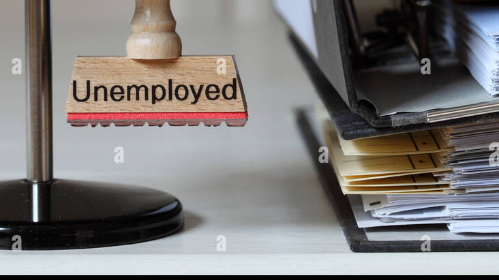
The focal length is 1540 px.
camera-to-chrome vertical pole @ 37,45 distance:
55.8 cm
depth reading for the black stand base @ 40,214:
54.3 cm
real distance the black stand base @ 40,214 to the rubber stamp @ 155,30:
7.7 cm
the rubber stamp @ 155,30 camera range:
54.0 cm
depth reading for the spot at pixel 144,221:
55.0 cm
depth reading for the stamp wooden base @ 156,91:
53.4 cm
